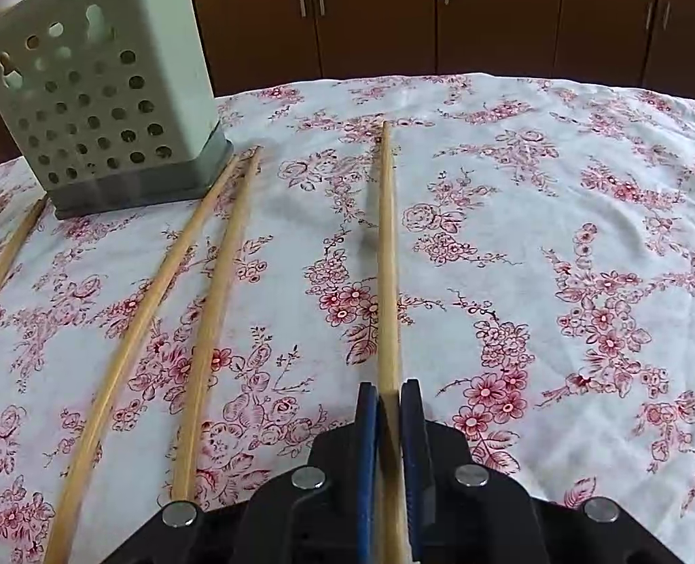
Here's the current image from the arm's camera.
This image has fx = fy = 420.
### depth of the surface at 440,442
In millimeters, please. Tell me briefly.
Seen from the camera, the surface at 440,442 lies at a depth of 86 mm.

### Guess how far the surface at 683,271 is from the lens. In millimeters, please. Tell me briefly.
The surface at 683,271 has a depth from the camera of 145 mm.

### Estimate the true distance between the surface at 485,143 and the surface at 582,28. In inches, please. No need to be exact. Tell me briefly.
The 3D distance between the surface at 485,143 and the surface at 582,28 comes to 50 in.

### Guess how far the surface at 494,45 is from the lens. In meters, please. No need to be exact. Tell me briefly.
From the viewpoint of this photo, the surface at 494,45 is 1.12 m away.

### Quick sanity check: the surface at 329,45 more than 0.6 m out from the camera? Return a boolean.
true

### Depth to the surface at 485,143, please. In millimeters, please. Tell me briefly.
The distance between the lens and the surface at 485,143 is 223 mm.

